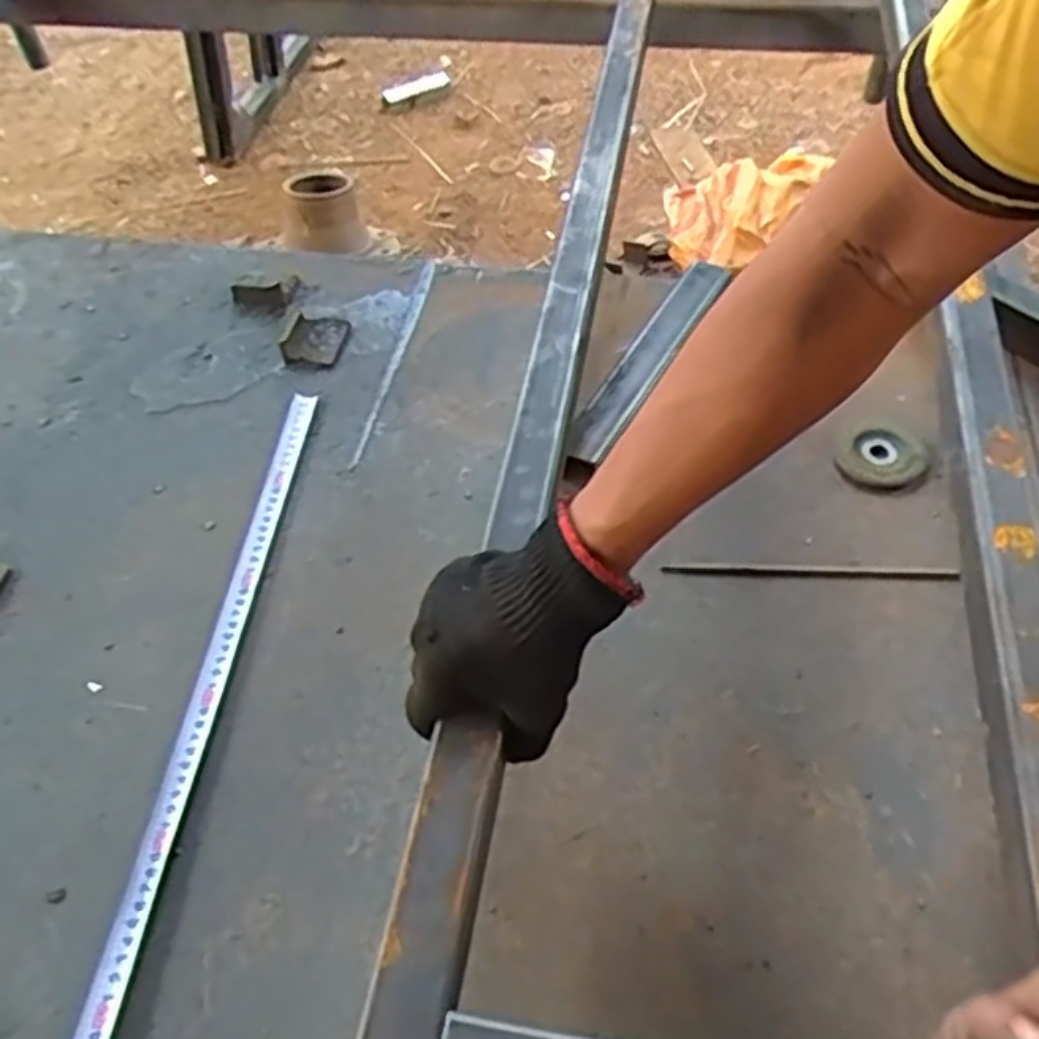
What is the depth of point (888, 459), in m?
0.73
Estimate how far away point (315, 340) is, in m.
0.84
